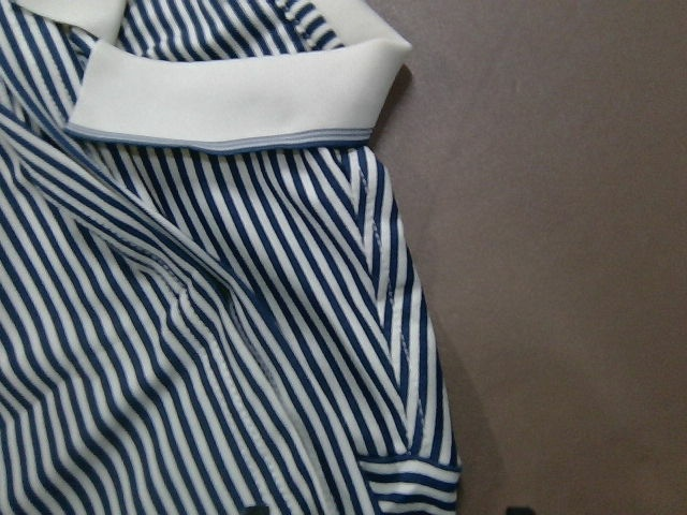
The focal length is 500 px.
The estimated depth of the point at [353, 259] from the camera is 17.2 cm.
The real-world distance between the point at [353, 259] and the point at [253, 221] is approximately 3.9 cm.
In camera coordinates, the point at [461, 166] has a depth of 18.2 cm.
The point at [62, 161] lies at roughly 18.5 cm from the camera.
Straight-line distance, the point at [323, 275] to the point at [62, 161]: 10.7 cm.
